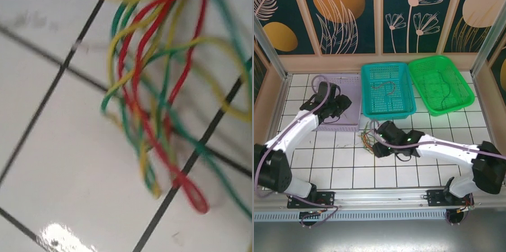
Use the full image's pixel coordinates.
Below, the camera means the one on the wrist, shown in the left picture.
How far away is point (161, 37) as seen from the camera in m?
0.21

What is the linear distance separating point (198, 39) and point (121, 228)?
4.53 inches

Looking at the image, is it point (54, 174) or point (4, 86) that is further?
point (4, 86)

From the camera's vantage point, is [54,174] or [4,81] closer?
[54,174]

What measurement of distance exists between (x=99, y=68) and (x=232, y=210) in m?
0.11

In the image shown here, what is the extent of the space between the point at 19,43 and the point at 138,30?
0.08 meters

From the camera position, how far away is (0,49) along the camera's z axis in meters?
0.25

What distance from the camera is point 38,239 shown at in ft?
0.71

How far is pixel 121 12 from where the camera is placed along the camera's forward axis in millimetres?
217

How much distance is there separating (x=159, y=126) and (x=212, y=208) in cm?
5.3

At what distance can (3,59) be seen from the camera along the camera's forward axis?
0.25m

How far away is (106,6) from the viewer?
22.7 cm

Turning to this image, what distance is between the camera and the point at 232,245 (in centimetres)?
17.8

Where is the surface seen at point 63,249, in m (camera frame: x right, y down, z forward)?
(-0.037, 0.074, 0.209)

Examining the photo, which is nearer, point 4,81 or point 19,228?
point 19,228

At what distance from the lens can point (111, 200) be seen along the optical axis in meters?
0.20

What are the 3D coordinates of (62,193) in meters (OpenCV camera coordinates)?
(-0.038, 0.041, 0.215)
